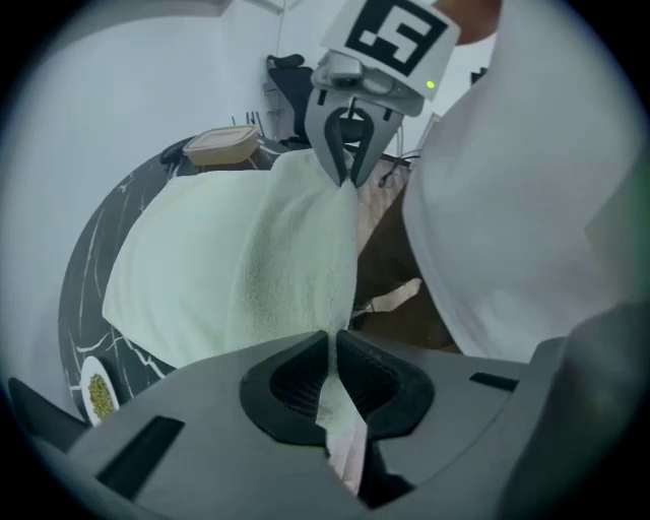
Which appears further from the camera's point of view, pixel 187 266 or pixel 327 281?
pixel 187 266

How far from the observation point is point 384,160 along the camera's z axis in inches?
62.61

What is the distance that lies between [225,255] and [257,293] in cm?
7.5

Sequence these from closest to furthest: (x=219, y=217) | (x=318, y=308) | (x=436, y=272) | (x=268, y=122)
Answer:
(x=318, y=308), (x=436, y=272), (x=219, y=217), (x=268, y=122)

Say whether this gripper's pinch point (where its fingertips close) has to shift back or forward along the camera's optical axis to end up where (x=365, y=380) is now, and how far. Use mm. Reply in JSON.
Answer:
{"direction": "back", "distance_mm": 38}

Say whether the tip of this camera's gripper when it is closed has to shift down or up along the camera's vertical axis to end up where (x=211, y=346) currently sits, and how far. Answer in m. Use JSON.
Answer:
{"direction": "down", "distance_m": 0.041}

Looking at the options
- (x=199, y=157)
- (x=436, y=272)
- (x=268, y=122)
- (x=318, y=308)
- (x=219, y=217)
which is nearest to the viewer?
(x=318, y=308)

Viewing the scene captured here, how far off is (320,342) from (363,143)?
18.9 centimetres

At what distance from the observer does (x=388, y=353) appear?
6.8 cm

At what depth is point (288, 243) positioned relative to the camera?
0.507 feet

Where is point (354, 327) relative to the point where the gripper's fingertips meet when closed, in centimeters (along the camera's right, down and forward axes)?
(13.1, 29.2, 61.4)

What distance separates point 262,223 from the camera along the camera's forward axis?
0.511 ft

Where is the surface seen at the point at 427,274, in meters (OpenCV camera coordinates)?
(0.113, 0.018, 0.156)

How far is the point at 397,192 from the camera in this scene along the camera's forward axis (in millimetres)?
1354

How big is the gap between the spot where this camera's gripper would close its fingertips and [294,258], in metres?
0.078

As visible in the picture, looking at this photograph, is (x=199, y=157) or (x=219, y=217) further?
(x=199, y=157)

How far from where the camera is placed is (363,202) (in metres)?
1.224

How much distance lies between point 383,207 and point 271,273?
4.239 feet

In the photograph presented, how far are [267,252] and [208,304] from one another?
0.093 meters

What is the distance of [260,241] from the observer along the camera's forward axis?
0.152 metres

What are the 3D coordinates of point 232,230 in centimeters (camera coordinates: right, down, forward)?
(-12.6, -3.8, 18.3)

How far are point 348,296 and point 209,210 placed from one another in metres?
0.233

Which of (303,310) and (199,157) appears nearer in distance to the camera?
(303,310)

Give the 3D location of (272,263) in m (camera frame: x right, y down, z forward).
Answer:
(-0.055, 0.005, 0.150)

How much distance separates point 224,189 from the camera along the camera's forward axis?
0.212 meters

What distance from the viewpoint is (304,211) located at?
15.9cm

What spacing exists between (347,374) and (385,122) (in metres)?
0.214
